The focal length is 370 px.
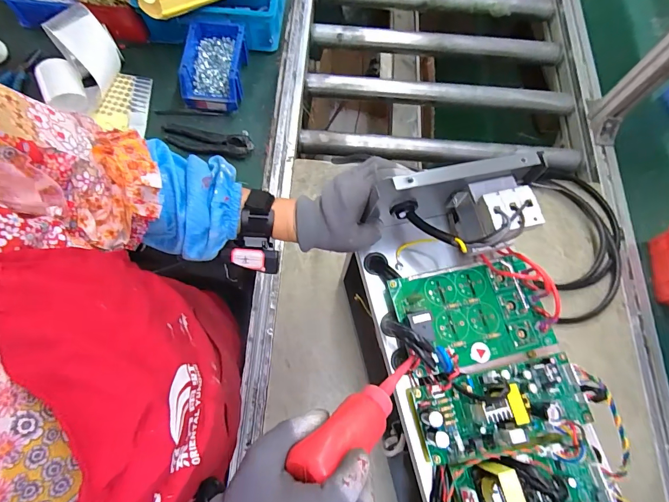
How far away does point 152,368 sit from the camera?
0.239 m

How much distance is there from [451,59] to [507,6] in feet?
0.700

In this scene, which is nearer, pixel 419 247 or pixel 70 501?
pixel 70 501

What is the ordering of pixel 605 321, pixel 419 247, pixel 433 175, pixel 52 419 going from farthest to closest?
pixel 605 321 > pixel 419 247 > pixel 433 175 > pixel 52 419

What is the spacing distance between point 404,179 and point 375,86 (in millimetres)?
539

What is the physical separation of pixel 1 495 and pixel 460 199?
427 millimetres

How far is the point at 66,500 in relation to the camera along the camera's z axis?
0.613 feet

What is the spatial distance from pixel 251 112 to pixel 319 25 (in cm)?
30.8

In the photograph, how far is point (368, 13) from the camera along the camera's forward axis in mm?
948

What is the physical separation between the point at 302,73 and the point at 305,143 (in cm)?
16.2

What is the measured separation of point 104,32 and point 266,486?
0.785 m

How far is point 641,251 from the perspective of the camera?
27.46 inches

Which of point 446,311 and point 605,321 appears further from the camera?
point 605,321

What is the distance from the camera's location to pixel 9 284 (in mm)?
180

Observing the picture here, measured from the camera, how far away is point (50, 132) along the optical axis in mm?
256

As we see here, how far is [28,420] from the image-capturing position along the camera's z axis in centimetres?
17.6

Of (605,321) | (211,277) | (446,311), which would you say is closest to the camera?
(446,311)

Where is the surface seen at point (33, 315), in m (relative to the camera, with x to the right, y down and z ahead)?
(-0.156, 0.034, 0.186)

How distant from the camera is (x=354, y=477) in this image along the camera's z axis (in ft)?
0.803

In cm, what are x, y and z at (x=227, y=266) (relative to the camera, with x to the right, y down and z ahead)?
(-29.8, 4.3, 101.0)

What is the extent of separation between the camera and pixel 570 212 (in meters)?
0.708

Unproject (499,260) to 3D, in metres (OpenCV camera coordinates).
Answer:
(0.195, 0.012, 0.444)
